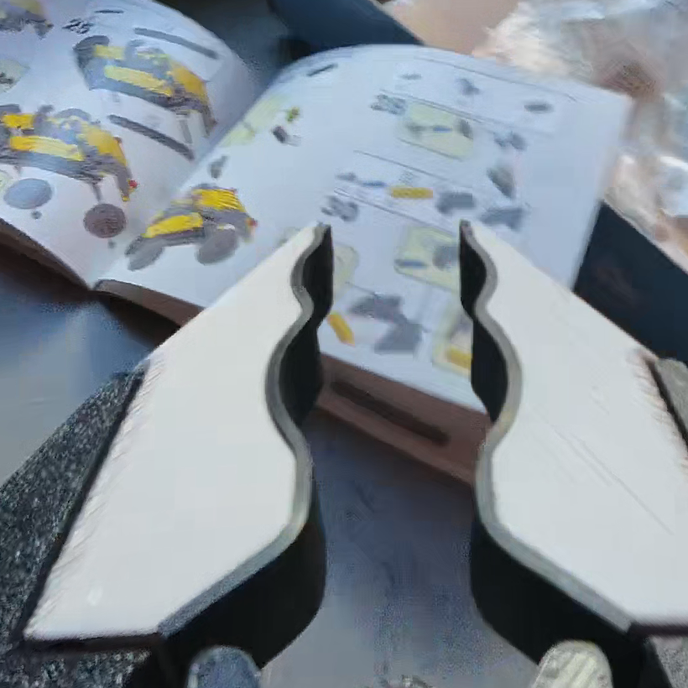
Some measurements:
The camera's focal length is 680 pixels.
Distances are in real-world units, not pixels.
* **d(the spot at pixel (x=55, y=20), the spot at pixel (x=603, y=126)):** 25 cm
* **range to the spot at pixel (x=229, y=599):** 7 cm
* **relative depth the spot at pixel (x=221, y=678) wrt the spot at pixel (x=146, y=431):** -3 cm
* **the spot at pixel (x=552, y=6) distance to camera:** 26 cm
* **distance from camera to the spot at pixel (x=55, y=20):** 31 cm
